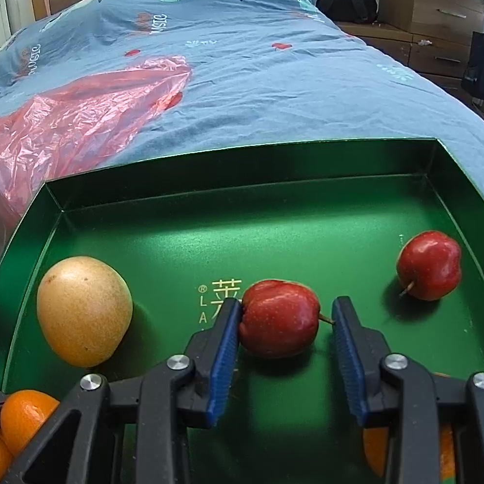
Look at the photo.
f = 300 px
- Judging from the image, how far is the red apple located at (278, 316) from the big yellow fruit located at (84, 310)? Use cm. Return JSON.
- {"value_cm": 8.1}
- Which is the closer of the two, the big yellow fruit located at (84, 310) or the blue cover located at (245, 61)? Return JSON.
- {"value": "big yellow fruit"}
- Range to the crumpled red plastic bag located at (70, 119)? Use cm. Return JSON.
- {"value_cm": 29.7}
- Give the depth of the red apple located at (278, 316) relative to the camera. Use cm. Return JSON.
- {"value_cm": 10.5}
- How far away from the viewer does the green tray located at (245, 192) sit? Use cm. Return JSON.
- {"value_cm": 19.6}
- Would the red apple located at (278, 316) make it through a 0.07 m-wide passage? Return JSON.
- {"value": true}
